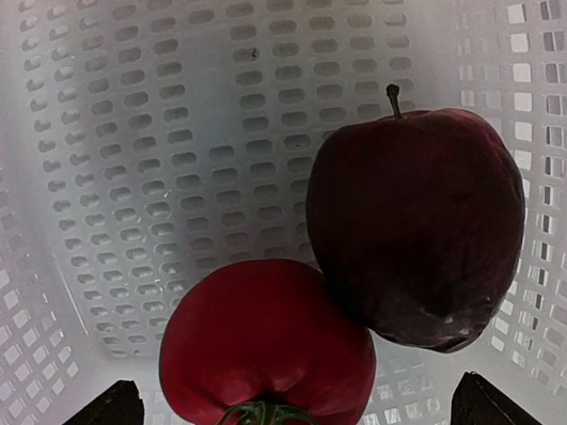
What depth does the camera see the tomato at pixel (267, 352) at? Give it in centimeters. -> Depth: 10.2 cm.
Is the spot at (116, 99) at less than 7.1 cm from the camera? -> No
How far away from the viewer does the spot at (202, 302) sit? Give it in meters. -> Close to 0.114 m.
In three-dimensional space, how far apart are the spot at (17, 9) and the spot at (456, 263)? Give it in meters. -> Best guess: 0.197 m.
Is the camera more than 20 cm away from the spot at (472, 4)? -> No
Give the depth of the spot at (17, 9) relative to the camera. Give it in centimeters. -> Estimated at 11.7 cm.
